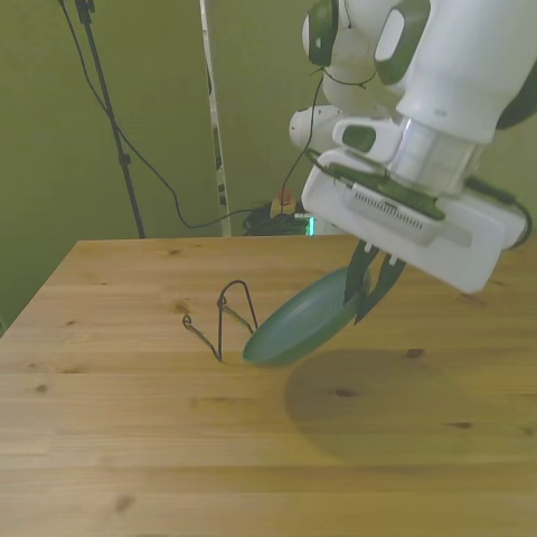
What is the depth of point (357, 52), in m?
0.75
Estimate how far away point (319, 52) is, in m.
0.75
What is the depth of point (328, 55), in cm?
75.5
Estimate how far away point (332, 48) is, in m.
0.74
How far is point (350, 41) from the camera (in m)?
0.73
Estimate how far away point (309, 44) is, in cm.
75.8
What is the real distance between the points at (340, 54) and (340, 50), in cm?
0.7
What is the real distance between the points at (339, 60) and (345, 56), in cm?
1.6
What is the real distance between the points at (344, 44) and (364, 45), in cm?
3.4
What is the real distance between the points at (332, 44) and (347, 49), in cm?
2.7
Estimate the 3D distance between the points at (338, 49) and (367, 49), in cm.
4.9
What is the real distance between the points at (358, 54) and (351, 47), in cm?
1.8
